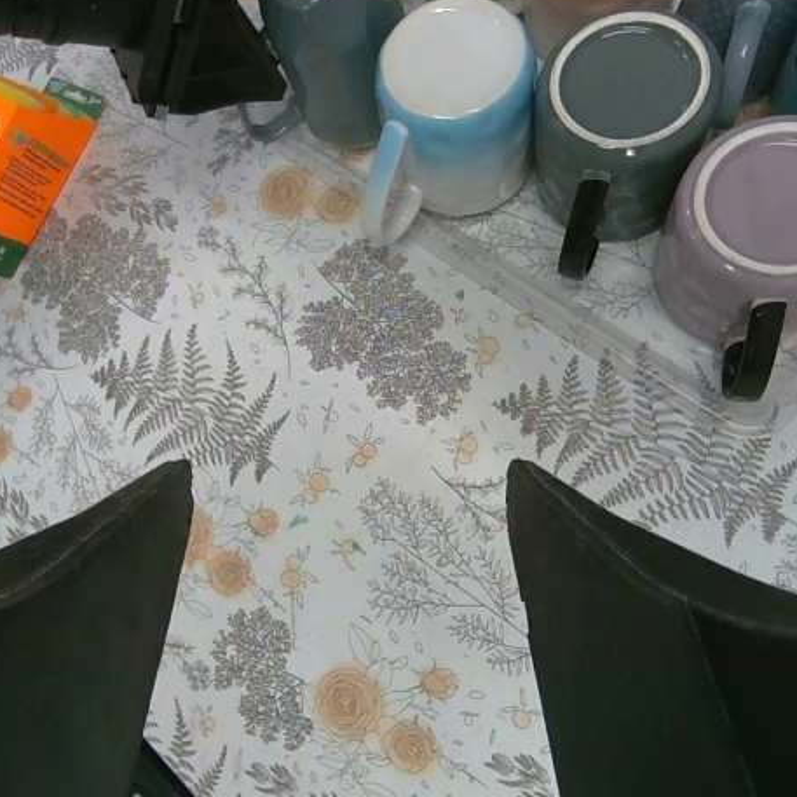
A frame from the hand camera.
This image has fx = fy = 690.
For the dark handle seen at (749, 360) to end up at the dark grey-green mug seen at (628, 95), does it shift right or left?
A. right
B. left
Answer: B. left
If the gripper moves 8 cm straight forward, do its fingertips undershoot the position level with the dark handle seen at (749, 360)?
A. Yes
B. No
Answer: A. Yes
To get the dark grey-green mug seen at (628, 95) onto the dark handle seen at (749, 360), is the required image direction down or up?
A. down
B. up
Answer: A. down
